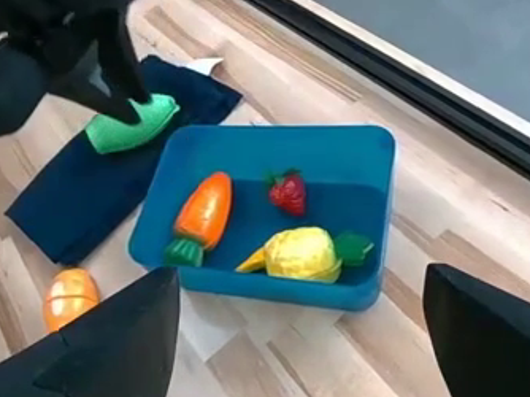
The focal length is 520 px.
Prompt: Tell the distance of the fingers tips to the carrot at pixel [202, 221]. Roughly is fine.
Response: 0.31 m

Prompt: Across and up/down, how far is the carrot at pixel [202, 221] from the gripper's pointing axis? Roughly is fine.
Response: left: 0.06 m, down: 0.11 m

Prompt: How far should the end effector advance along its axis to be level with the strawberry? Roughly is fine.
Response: 0.29 m

